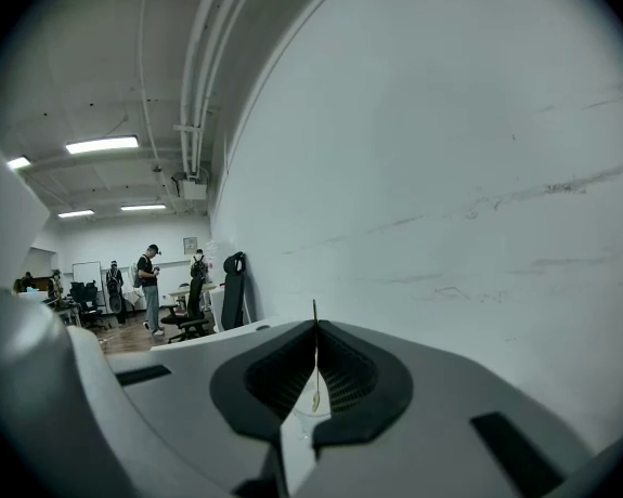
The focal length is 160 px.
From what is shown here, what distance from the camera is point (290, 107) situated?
541 mm

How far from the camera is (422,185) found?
23.6 cm

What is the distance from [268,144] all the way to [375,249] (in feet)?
2.511

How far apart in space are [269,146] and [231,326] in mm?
1194

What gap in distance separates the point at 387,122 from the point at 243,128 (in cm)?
138.4

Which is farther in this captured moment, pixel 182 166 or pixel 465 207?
pixel 182 166

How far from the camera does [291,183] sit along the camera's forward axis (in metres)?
0.582

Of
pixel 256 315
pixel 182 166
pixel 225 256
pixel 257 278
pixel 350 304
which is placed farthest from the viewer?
pixel 182 166

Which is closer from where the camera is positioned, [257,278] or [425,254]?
[425,254]

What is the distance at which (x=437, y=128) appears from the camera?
0.190 meters

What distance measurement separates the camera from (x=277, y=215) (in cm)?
70.5

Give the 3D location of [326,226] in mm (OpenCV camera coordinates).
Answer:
(42, -62, 452)

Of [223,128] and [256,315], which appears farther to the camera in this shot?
[223,128]

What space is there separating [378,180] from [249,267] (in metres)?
1.129

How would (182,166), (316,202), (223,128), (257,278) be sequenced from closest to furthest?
(316,202), (257,278), (223,128), (182,166)

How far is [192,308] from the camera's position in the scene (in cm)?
207.1

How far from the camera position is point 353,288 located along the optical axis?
0.396 meters

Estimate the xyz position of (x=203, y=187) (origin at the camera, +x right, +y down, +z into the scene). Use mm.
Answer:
(-2472, -1360, 3226)

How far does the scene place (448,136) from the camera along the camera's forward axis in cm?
18.1

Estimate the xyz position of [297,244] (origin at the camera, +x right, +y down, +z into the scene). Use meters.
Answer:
(-0.052, -0.018, 0.595)

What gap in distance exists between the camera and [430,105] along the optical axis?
18.5 cm

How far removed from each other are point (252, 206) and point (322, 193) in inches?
27.11

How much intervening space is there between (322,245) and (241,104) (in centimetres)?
180.9
